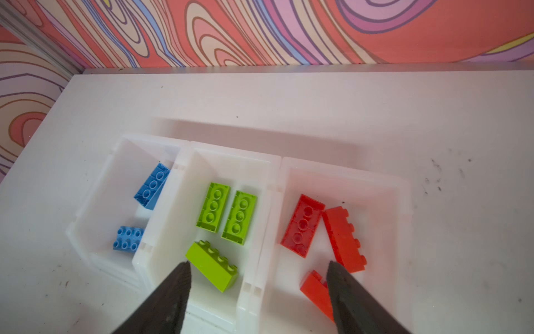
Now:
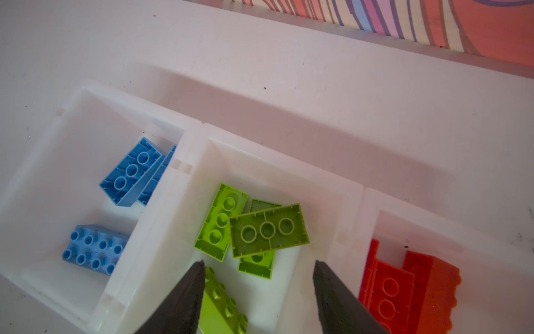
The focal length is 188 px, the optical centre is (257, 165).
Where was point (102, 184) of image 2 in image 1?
[135, 197]
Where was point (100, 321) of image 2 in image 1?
[139, 257]
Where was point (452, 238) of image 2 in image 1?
[333, 175]
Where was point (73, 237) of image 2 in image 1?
[119, 232]
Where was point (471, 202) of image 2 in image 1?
[388, 164]
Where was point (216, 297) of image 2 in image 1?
[211, 252]
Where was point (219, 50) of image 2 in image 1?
[205, 99]
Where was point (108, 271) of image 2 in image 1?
hidden
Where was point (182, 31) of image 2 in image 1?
[180, 92]
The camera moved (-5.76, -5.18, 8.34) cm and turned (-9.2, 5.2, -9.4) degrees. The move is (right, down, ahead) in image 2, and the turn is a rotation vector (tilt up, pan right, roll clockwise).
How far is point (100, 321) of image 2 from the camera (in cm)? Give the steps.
Same point in image 1: (139, 257)
Lens distortion: small, but non-square pixels can throw off triangulation
Estimated depth ≈ 11.3 cm
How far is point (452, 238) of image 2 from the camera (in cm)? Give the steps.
Same point in image 1: (333, 175)
Lens distortion: small
Corrected for the turn = (333, 175) rotated by (9.2, -5.2, 9.4) degrees = (314, 156)
Disparity in x = 314 − 452 = -138 px
Pixels from centre = 314 − 257 = 57 px
Depth = (focal length × move right − pixels from centre × move ahead) / disparity = (188 × (-5.76) − 57 × 8.34) / (-138) = (-1082.88 − 475.38) / (-138) = -1558.26 / (-138) = 11.3 cm
